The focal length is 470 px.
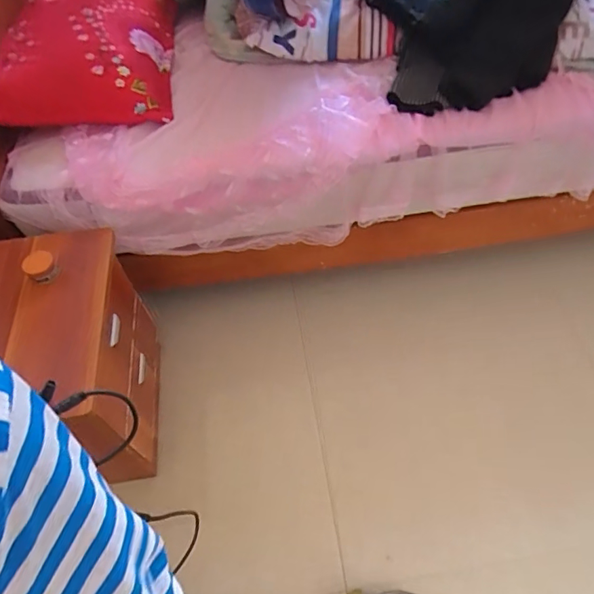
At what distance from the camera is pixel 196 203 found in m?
1.032

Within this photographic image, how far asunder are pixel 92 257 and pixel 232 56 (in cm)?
66.3

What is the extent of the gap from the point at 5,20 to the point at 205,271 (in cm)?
80.7

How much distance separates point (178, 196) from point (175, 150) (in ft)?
0.419

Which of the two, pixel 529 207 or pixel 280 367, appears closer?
pixel 529 207

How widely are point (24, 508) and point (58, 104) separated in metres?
1.136

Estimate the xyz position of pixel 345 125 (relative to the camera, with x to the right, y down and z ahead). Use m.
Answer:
(0.111, -0.395, 1.073)

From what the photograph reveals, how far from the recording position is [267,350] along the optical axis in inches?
57.53

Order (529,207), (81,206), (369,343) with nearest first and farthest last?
(81,206)
(529,207)
(369,343)

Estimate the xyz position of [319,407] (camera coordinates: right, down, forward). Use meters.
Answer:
(0.065, 0.316, 1.352)

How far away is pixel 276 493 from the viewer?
125.3cm

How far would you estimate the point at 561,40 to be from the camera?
43.75 inches

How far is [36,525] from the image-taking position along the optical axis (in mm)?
194

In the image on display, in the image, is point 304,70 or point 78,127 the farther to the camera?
point 304,70

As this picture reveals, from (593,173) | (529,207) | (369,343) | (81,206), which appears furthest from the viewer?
(369,343)

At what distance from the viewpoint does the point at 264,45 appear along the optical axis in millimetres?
1220

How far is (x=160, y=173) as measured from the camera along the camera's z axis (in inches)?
40.90

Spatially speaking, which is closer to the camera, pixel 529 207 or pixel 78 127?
pixel 78 127

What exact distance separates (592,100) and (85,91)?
1.199 m

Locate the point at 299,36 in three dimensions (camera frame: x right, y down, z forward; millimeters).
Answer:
(6, -667, 1196)

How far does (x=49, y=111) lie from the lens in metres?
1.092

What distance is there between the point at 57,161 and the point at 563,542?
144.5 cm

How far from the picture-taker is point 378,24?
1248 millimetres
